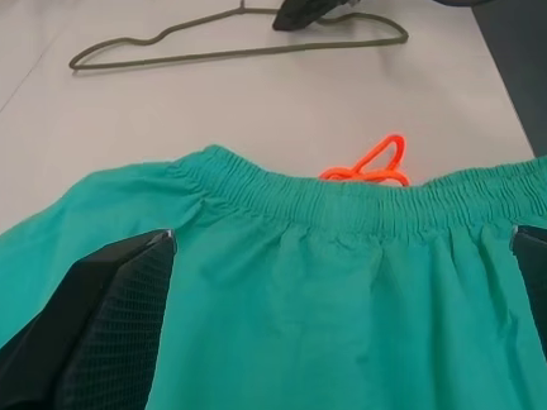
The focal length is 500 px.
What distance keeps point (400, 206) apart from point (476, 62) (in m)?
0.168

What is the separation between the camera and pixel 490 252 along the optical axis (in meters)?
0.215

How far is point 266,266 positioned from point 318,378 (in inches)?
2.46

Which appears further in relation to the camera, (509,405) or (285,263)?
(285,263)

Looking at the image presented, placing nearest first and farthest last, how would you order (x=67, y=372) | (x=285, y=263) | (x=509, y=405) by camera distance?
(x=67, y=372) → (x=509, y=405) → (x=285, y=263)

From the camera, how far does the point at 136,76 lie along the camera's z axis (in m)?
0.426

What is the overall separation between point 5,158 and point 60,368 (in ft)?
1.179

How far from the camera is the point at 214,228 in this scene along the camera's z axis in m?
0.257

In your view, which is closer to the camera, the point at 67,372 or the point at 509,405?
the point at 67,372

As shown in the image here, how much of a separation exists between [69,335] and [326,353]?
150 millimetres

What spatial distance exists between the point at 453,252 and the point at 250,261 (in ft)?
0.312

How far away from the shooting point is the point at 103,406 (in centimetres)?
7.0

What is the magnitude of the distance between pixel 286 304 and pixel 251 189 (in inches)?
2.75

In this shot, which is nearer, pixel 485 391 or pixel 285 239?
pixel 485 391

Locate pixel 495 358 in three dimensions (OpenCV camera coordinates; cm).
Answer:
(8.5, 5.9, 18.4)

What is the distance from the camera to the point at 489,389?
175 mm

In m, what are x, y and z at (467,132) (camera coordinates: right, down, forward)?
(0.119, -0.045, 0.298)

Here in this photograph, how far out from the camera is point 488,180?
0.244 meters

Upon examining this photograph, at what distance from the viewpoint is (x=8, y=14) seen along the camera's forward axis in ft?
1.883

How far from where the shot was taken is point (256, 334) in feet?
0.706

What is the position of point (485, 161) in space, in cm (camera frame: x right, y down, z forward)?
(12.1, -2.5, 27.7)

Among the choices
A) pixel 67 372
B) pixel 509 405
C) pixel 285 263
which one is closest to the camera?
pixel 67 372

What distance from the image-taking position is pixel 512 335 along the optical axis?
188 mm
